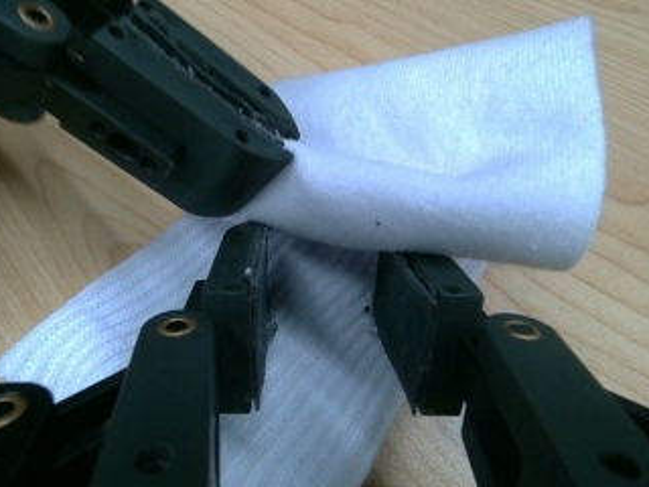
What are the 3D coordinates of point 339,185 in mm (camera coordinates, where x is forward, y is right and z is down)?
(79, 3, -10)

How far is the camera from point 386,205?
7.8 cm

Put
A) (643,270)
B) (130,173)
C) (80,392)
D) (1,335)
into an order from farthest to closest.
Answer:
(643,270), (1,335), (130,173), (80,392)

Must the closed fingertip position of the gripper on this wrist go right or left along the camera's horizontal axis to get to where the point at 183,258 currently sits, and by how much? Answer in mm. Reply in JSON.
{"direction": "left", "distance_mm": 35}

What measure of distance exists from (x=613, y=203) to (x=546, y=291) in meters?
0.041

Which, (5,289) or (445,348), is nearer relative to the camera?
(445,348)

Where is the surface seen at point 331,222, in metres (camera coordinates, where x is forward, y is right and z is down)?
(0.082, 0.001, -0.004)

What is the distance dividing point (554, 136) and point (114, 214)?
0.113 metres

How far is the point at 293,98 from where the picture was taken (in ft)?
0.329

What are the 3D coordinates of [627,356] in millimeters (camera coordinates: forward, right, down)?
(114, 74, 28)

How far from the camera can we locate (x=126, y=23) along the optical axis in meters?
0.076

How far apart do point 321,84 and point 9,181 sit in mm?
106

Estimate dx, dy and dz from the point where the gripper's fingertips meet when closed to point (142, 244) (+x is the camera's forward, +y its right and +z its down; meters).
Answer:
(0.009, -0.051, -0.008)

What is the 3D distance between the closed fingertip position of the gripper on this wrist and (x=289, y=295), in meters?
0.011

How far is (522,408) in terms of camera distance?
0.183 ft

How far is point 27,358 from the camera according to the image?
94 millimetres

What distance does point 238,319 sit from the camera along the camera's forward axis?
0.227 feet

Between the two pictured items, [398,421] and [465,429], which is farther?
[398,421]

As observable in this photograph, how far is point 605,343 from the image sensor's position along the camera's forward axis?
115 millimetres

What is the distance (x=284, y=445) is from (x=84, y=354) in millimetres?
50

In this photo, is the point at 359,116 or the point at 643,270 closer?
the point at 359,116

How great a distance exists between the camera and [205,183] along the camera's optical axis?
85 mm

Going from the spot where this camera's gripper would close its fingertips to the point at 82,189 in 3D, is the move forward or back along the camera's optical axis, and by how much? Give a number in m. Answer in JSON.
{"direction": "forward", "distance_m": 0.018}

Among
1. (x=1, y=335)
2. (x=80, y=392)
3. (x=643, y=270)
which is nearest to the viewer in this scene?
(x=80, y=392)

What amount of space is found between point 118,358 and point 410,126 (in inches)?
3.17

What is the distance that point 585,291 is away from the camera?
12.3 cm
